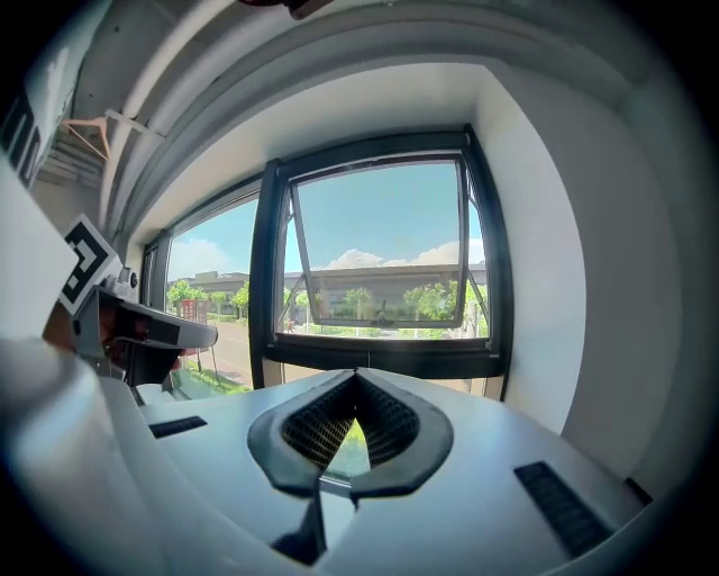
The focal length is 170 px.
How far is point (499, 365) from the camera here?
0.421 meters

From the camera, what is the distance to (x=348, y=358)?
1.857ft

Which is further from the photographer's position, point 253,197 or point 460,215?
point 253,197

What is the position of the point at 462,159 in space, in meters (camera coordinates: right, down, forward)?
(0.410, -0.497, 0.517)

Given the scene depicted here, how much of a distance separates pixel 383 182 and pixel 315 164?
0.314 meters

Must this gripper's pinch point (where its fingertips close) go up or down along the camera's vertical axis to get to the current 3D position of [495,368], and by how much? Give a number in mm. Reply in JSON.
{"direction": "down", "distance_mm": 213}

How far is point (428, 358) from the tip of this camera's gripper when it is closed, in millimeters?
493

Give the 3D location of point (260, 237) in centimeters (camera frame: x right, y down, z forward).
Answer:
(-42.0, -20.5, 65.9)

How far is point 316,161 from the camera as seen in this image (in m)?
0.647

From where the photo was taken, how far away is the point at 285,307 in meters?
0.707

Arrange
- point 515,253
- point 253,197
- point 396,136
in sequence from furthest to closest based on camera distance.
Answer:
point 253,197 → point 396,136 → point 515,253

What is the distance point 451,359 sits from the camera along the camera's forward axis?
18.92 inches

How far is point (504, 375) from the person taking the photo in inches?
15.79

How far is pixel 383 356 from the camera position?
21.30 inches

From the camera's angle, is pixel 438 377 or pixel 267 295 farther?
pixel 267 295

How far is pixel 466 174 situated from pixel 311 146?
0.678m

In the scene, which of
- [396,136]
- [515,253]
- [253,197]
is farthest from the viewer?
[253,197]

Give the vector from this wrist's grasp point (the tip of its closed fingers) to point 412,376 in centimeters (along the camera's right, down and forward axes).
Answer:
(18.7, 24.5, 40.2)

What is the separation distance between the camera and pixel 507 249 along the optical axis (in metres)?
0.419

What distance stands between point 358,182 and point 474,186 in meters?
0.481

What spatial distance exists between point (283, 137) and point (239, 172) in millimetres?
368

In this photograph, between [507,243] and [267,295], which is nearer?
[507,243]

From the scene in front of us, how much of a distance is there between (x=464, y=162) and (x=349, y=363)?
877mm

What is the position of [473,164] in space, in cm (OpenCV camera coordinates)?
(42.7, -44.7, 48.0)

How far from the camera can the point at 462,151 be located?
1.625 ft

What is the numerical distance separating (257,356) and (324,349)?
0.969ft

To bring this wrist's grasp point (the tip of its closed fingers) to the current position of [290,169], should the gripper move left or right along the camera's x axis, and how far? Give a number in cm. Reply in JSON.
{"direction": "left", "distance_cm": 31.1}
